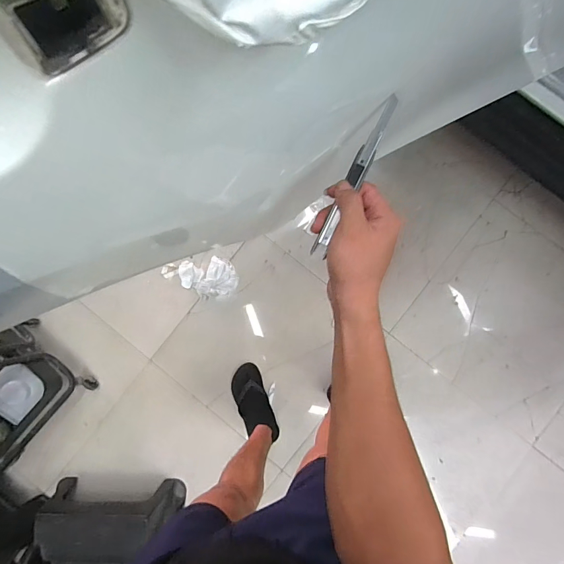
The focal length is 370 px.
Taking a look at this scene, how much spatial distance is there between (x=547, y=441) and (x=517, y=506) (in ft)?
0.83

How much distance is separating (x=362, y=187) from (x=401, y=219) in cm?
100.5

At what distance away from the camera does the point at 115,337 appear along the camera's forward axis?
134.2cm

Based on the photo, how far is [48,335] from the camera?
4.468 ft

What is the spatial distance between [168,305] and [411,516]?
1175 mm

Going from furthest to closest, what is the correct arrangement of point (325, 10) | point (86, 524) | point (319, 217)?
point (86, 524) → point (319, 217) → point (325, 10)

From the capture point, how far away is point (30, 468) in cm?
131.5

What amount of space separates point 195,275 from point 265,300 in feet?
0.88

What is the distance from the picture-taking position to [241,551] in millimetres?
450

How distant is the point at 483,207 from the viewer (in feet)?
4.41

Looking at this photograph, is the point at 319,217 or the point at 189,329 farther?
the point at 189,329

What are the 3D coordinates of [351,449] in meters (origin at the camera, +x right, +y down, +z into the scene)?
(0.062, 0.150, 0.333)

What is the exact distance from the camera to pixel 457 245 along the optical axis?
133.4 cm

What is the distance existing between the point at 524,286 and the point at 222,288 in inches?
42.43

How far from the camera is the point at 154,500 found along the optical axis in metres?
1.28

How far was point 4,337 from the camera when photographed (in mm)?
1220

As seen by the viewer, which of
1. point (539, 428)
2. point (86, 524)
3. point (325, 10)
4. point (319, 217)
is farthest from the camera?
point (539, 428)

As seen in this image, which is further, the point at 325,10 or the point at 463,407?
the point at 463,407

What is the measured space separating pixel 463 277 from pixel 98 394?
1386mm

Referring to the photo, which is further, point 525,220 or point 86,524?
point 525,220

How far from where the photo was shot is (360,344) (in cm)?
34.1

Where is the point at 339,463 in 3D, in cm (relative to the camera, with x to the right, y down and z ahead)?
(5.3, 16.6, 34.0)

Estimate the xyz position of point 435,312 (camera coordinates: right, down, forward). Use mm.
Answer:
(548, 110, 1329)
